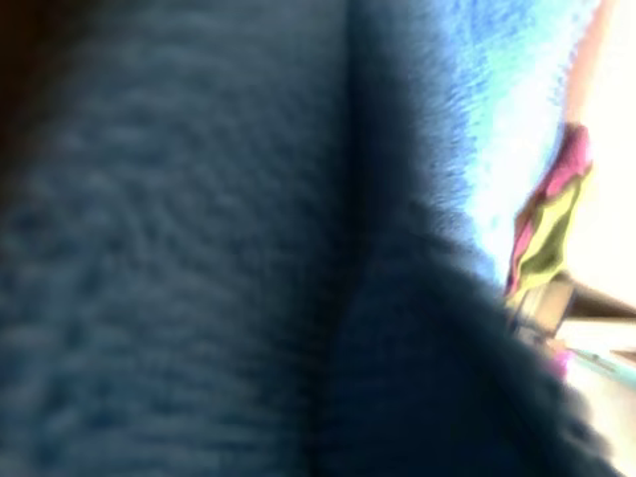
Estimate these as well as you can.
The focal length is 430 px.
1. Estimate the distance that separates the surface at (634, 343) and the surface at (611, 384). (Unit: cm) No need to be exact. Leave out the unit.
154
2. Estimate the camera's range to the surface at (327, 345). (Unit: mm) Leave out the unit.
70
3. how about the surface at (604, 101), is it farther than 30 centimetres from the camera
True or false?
true
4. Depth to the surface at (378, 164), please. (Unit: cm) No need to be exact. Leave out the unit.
8
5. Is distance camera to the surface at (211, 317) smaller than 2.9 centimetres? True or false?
false
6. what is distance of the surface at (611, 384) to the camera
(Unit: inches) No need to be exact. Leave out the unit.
109
